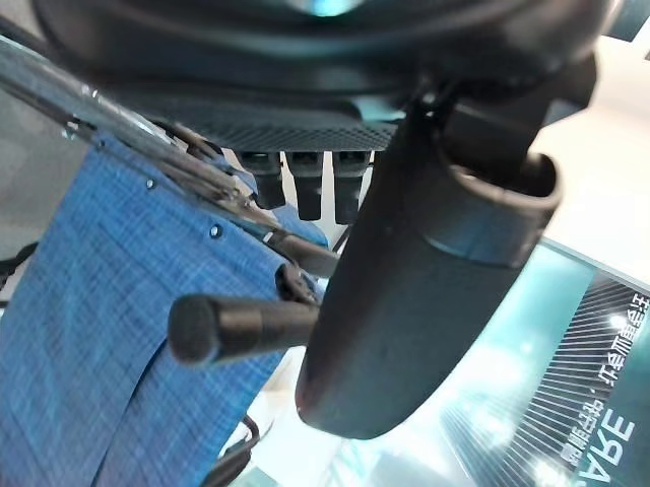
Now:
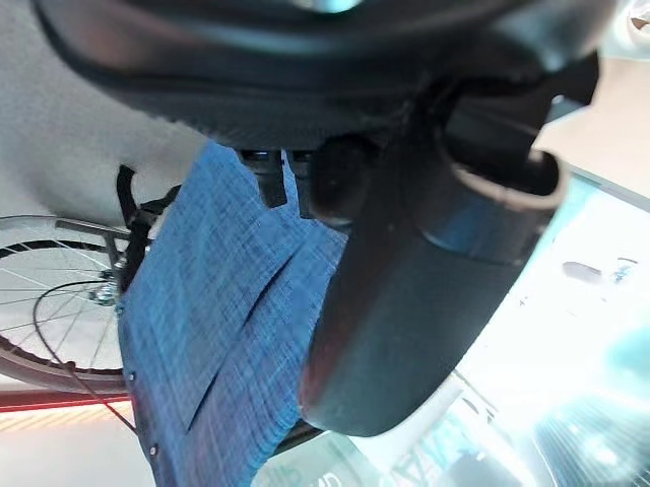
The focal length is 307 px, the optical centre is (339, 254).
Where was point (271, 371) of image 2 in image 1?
[165, 447]
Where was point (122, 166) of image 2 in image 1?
out of view
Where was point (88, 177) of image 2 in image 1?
out of view
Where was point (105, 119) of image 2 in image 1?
out of view
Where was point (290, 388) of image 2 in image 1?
[187, 460]
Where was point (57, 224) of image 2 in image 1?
out of view
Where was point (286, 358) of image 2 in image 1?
[179, 431]
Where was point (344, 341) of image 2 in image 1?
on the gripper
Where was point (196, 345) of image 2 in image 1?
[75, 431]
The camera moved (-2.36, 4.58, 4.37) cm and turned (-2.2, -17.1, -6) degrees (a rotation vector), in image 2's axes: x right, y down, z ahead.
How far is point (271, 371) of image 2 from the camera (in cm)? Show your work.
Match in image 1: (165, 447)
Lens distortion: small
Corrected for the turn = (165, 447) rotated by (2.2, 17.1, 6) degrees = (258, 398)
Parallax in y = 398 - 371 = 27 px
Pixels from centre = 398 - 254 = 144 px
Depth = (focal length * move down - pixels from centre * move ahead) / parallax = (307 * 4.58 - 144 * 4.37) / 27 = (1406.06 - 629.28) / 27 = 776.78 / 27 = 28.8 cm
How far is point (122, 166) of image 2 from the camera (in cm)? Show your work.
Match in image 1: out of view, so can't triangulate
Depth: about 69.3 cm
